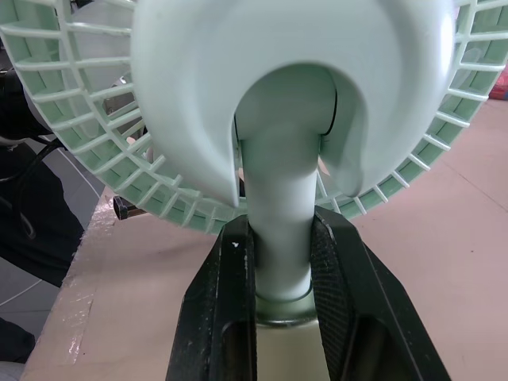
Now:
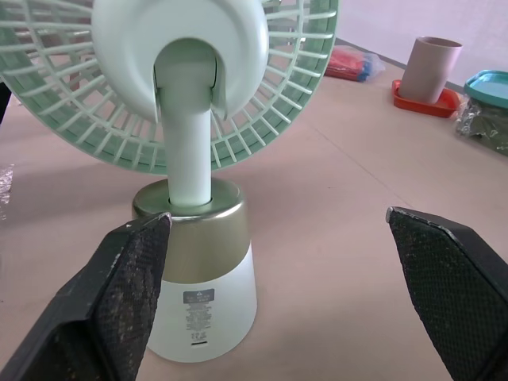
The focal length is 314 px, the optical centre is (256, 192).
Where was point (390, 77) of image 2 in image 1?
out of view
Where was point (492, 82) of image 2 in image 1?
out of view
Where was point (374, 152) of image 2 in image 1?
out of view
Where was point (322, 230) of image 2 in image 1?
[460, 317]
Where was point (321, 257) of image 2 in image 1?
[459, 363]
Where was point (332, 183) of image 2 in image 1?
[472, 246]
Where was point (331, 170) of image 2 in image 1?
[470, 225]
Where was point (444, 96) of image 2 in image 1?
out of view
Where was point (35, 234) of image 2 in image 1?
[129, 272]
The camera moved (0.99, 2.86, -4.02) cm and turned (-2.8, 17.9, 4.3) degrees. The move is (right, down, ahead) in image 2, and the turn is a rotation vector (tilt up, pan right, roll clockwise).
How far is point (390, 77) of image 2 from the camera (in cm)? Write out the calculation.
Same point in image 1: out of view, so can't triangulate
Depth by eye ≈ 64.2 cm
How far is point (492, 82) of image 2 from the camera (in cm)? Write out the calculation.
Same point in image 1: out of view, so can't triangulate
Depth by eye ≈ 44.1 cm
